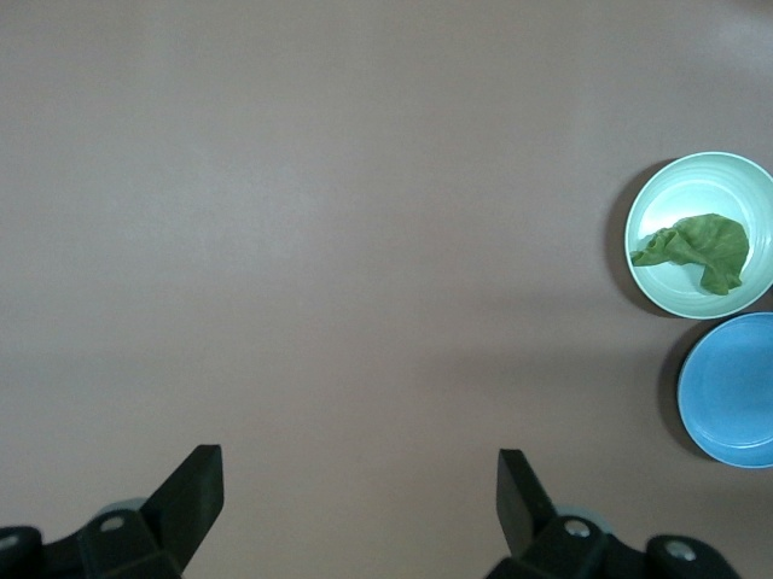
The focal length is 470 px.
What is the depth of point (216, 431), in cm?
59.5
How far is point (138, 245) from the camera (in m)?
0.573
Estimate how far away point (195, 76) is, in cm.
55.7
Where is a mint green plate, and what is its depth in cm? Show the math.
Position in the image: (722, 183)
Opposite edges: (698, 153), (698, 319)
Size in the image = 319 - 153 = 166 px
Real size: about 20.0 cm
Distance from the camera = focal length * real size / size in the image = 470 * 20.0 / 166 = 56.6 cm
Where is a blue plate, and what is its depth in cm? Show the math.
Position in the image: (726, 380)
Opposite edges: (725, 322), (725, 462)
Size in the image = 462 - 322 = 140 px
Real size: about 18.0 cm
Distance from the camera = focal length * real size / size in the image = 470 * 18.0 / 140 = 60.4 cm
